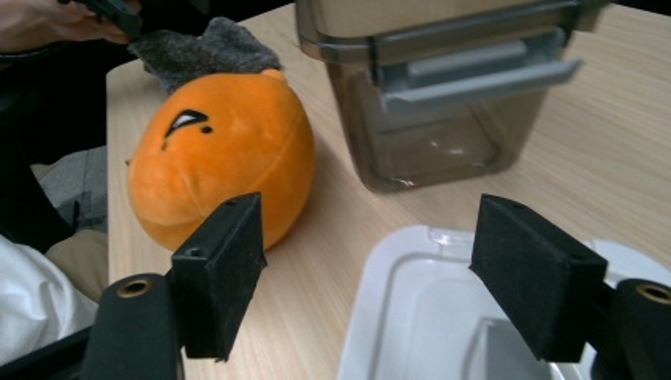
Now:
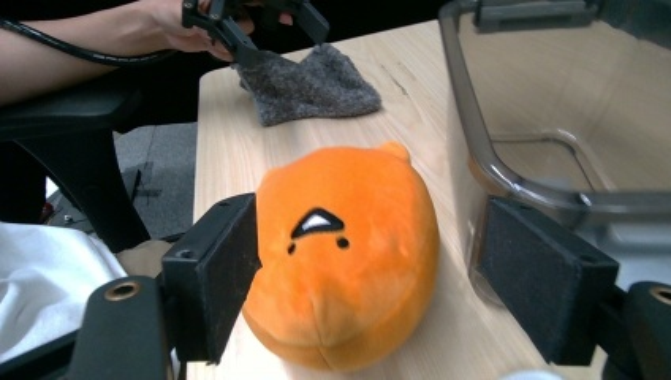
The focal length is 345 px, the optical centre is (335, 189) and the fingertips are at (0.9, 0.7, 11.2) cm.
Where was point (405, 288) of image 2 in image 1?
[271, 162]
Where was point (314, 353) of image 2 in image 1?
[196, 226]
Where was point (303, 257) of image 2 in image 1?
[173, 147]
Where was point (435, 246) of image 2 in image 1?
[305, 135]
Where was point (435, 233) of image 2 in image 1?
[304, 125]
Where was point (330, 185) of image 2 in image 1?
[197, 93]
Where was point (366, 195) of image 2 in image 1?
[230, 97]
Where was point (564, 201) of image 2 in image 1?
[360, 44]
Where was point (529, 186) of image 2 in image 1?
[337, 41]
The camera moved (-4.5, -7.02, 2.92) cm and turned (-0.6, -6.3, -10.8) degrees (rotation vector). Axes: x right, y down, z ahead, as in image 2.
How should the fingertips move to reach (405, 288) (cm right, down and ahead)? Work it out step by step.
Same point in image 1: (271, 162)
Lens distortion: small
With the camera's turn undone = (271, 162) rotated by (0.6, 6.3, 10.8) degrees = (316, 151)
Shift in y = 151 - 288 = -137 px
Pixels from centre = 151 - 189 = -38 px
Depth = (focal length * move down - pixels from centre * move ahead) / shift = (345 * (-7.02) - (-38) * 2.92) / (-137) = (-2421.9 - (-110.96)) / (-137) = -2310.94 / (-137) = 16.9 cm
Right of the camera = (x - centre x) * depth / focal length = (405 - 335) * 16.9 / 345 = 3.4 cm
Down from the camera = (y - centre y) * depth / focal length = (288 - 189) * 16.9 / 345 = 4.8 cm
From the fingertips = (right, down, depth) - fingertips = (3.4, 4.8, 16.9) - (0.9, 0.7, 11.2) = (2.5, 4.1, 5.7) cm
Between the fingers? no
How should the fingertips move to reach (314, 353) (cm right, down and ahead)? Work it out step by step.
Same point in image 1: (196, 226)
Lens distortion: small
With the camera's turn undone = (196, 226) rotated by (0.6, 6.3, 10.8) degrees = (234, 199)
Shift in y = 199 - 353 = -154 px
Pixels from centre = 199 - 189 = 10 px
Depth = (focal length * move down - pixels from centre * move ahead) / shift = (345 * (-7.02) - 10 * 2.92) / (-154) = (-2421.9 - 29.2) / (-154) = -2451.1 / (-154) = 15.9 cm
Right of the camera = (x - centre x) * depth / focal length = (314 - 335) * 15.9 / 345 = -1.0 cm
Down from the camera = (y - centre y) * depth / focal length = (353 - 189) * 15.9 / 345 = 7.6 cm
From the fingertips = (right, down, depth) - fingertips = (-1.0, 7.6, 15.9) - (0.9, 0.7, 11.2) = (-1.9, 6.9, 4.7) cm
Between the fingers? no
